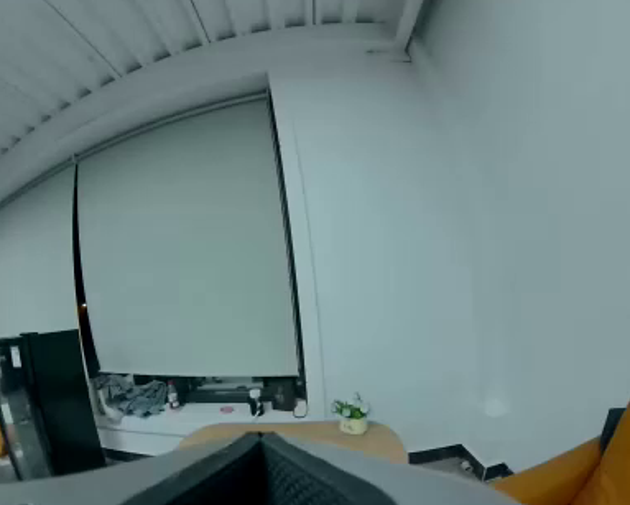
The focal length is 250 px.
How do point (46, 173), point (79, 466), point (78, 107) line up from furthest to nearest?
1. point (46, 173)
2. point (78, 107)
3. point (79, 466)

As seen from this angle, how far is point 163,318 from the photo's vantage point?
1450 millimetres

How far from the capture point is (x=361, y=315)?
4.336 ft

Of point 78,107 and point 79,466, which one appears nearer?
point 79,466

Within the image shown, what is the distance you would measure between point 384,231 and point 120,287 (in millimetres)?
1840

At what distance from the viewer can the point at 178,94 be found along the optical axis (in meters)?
1.563

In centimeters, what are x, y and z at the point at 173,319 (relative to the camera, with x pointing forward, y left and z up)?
(144.9, 94.7, -42.8)

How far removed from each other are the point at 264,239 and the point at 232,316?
1.725 ft

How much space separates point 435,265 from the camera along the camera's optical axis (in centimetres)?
138.4

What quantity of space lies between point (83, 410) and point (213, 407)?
85.7cm

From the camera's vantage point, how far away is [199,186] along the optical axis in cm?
161.3

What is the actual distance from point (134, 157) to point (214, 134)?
0.701m

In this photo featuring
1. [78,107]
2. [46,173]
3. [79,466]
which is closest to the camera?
[79,466]

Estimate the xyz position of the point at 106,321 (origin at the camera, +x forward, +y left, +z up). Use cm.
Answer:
(145.0, 160.8, -46.8)

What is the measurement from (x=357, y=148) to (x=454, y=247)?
0.781m

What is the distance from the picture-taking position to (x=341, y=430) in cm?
96.4

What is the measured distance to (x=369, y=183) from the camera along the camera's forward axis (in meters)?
1.458

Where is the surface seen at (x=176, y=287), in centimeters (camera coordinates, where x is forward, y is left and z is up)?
(148.9, 91.8, -20.3)

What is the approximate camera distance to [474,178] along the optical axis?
1372 mm

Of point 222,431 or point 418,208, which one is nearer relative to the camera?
point 222,431

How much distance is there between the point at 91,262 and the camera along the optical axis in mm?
1530

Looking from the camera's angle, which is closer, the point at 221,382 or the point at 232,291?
the point at 232,291

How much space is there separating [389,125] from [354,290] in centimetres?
103.3
